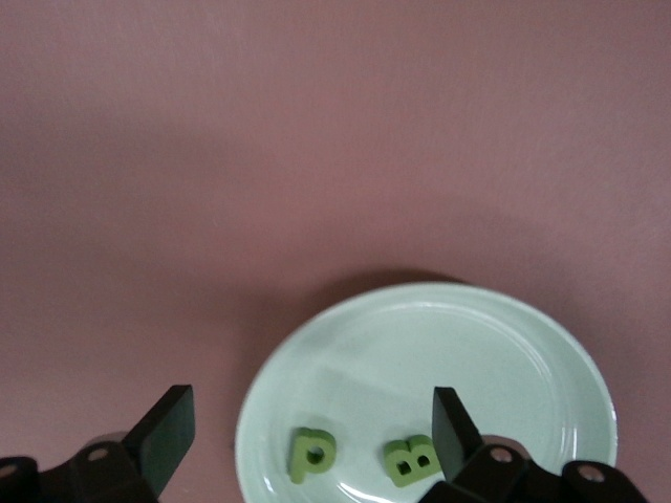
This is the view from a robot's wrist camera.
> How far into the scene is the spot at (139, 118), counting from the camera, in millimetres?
201 mm
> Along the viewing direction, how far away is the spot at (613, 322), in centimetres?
22.0 cm
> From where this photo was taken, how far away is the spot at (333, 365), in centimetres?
22.4 cm
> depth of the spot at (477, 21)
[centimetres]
18.8 cm
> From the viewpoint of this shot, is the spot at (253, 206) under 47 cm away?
yes
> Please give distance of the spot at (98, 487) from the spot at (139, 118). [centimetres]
17.1 cm
